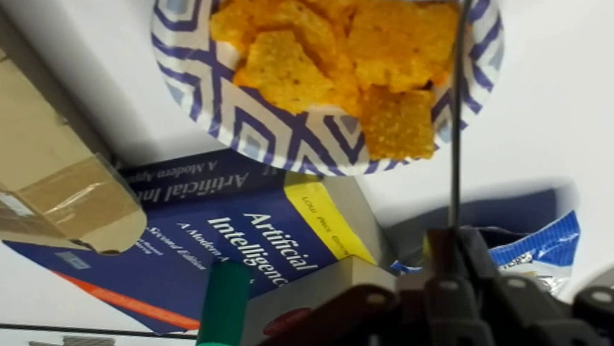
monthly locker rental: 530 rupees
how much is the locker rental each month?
530 rupees

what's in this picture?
a patterned paper plate of orange chips sits on a white surface near a thick artificial intelligence textbook, some cardboard, a green cylindrical object and a blue and silver wrapper, with part of a dark gripper at the bottom.

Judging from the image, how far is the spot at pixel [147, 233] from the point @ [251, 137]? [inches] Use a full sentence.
In the real scene, the spot at pixel [147, 233] and the point @ [251, 137] are separated by 5.0 in, point to point.

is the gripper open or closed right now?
hard to tell from this view

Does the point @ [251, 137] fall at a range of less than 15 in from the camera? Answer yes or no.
Yes.

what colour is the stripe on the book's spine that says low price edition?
it's yellow.

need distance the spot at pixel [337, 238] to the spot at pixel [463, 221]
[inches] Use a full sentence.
Measured in 3D, the distance from the spot at pixel [337, 238] to the spot at pixel [463, 221] is 4.2 in.

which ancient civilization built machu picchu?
the inca

